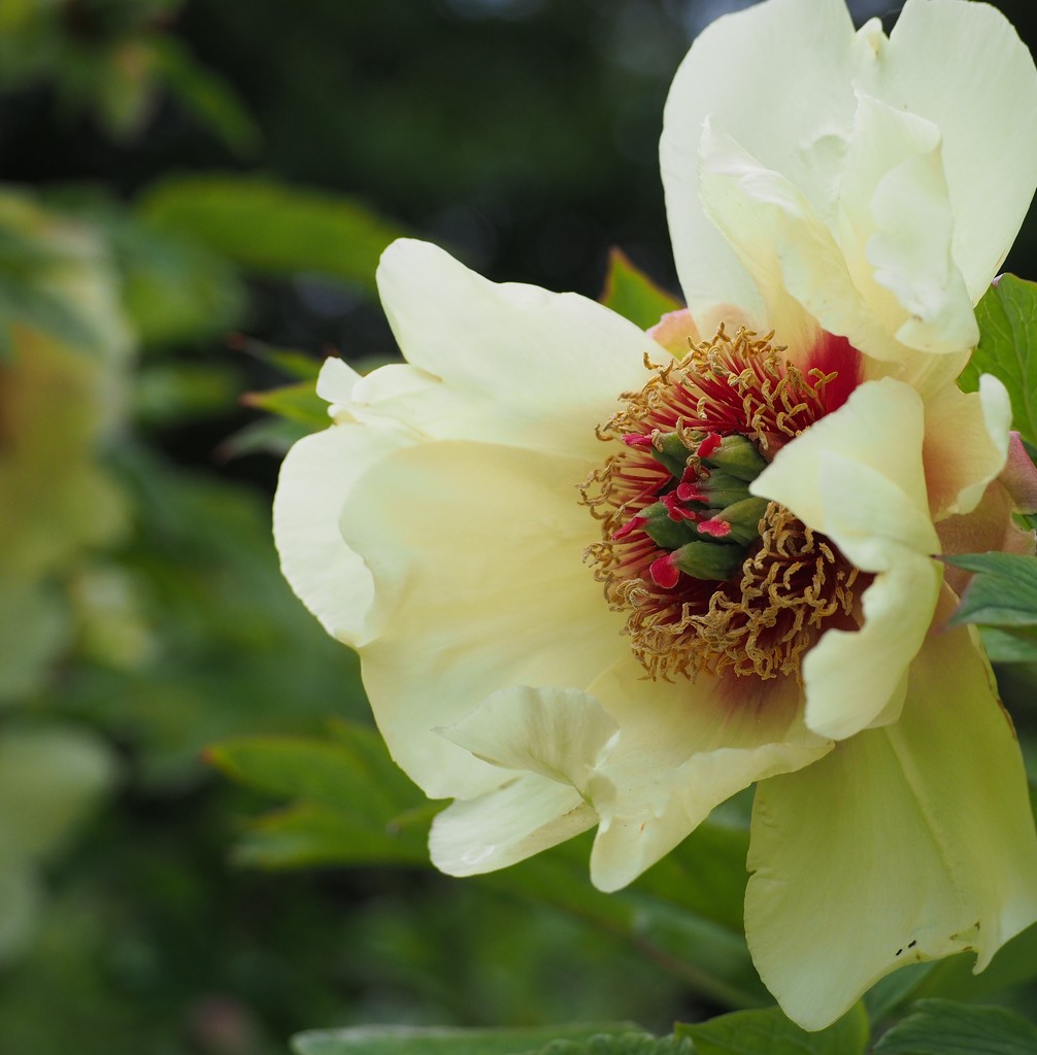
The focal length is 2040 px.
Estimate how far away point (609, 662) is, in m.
0.302
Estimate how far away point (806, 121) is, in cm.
29.7
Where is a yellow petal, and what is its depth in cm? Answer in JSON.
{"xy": [474, 594], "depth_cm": 30.2}
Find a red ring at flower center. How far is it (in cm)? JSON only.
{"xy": [711, 519], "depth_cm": 29.2}
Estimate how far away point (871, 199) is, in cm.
26.7
